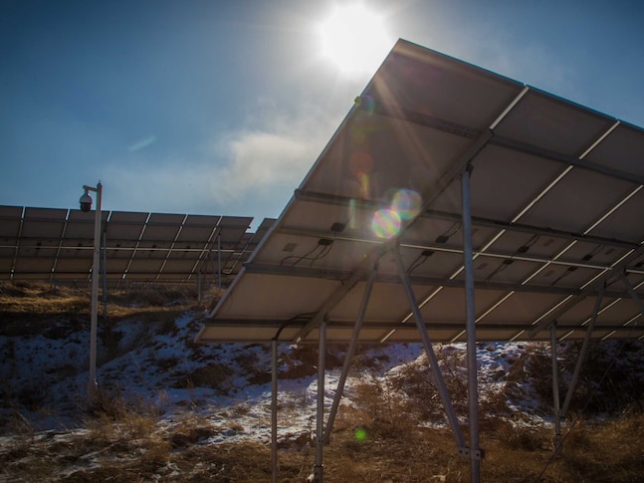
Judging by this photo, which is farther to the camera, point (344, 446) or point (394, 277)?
point (344, 446)

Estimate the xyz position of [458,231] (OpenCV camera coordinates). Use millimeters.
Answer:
(2142, -157, 7509)

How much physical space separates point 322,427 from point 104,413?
6549mm

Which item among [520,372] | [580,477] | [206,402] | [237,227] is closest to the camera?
[580,477]

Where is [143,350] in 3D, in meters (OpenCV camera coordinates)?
(-6.35, 3.89, 18.16)

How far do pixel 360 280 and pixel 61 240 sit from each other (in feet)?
55.4

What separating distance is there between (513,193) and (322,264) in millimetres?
3072

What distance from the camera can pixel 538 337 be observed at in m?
11.6

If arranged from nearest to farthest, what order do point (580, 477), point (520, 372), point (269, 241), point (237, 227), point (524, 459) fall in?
point (269, 241) < point (580, 477) < point (524, 459) < point (520, 372) < point (237, 227)

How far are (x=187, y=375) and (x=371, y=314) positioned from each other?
30.7ft

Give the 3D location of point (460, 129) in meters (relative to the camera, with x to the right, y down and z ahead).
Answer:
(1.64, -1.32, 5.66)

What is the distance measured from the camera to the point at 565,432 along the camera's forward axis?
1187cm

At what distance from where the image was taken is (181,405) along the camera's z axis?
45.7 feet

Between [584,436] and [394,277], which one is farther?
[584,436]

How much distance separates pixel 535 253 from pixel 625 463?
4.78 meters

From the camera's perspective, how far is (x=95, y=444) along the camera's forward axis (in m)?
10.0

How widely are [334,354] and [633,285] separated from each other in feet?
37.5

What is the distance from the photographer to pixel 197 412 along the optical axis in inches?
513

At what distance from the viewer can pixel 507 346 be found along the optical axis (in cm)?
1981

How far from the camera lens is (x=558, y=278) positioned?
31.6ft

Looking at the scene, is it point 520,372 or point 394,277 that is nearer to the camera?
point 394,277

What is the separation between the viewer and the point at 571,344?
19.2m

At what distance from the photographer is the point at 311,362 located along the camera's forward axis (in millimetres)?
18024
